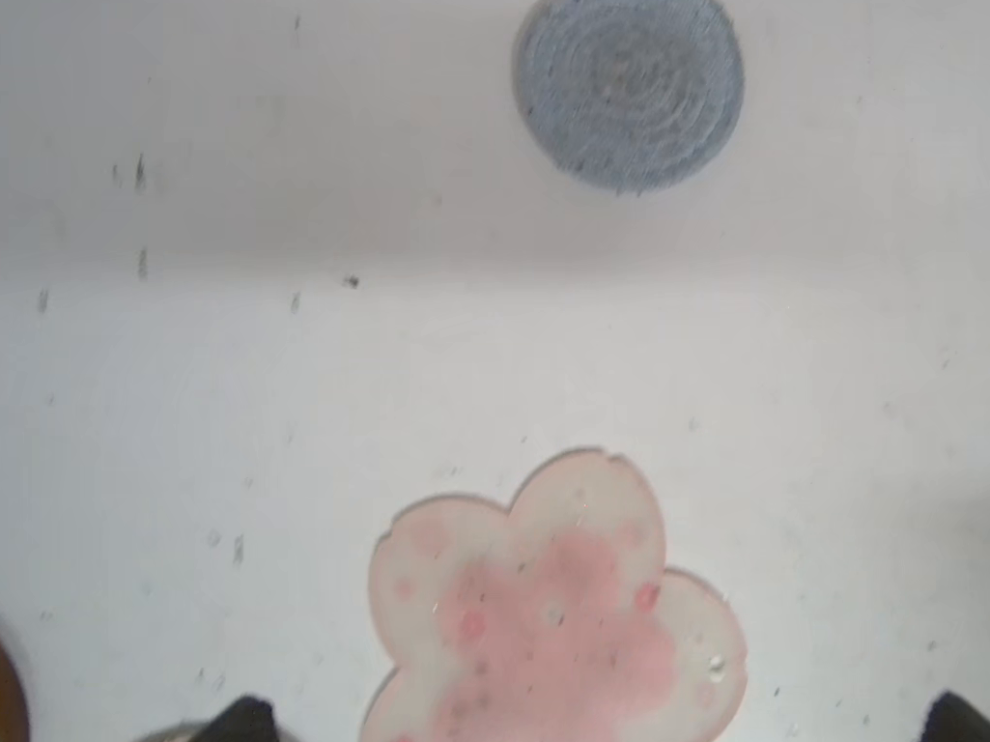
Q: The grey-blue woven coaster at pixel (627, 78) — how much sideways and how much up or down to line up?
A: Right by 20 mm and up by 58 mm.
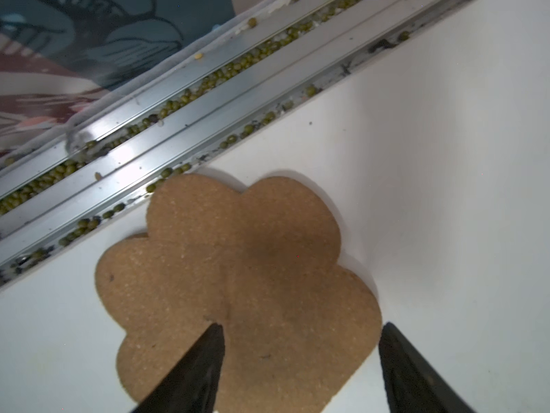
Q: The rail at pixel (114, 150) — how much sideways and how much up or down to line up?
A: Left by 112 mm and up by 50 mm.
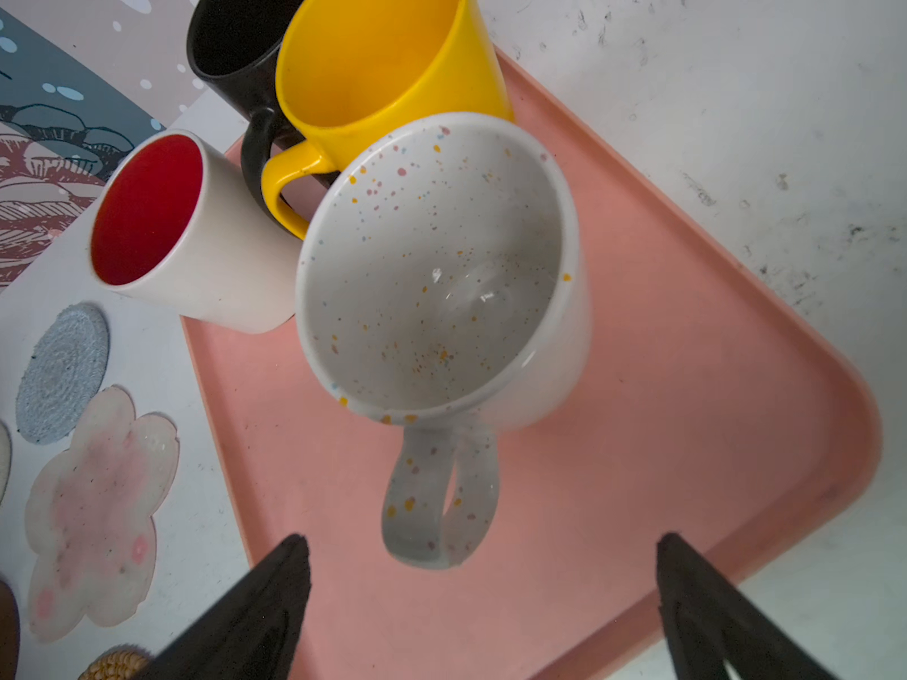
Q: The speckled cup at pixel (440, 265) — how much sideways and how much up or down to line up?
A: Left by 18 mm and up by 32 mm.
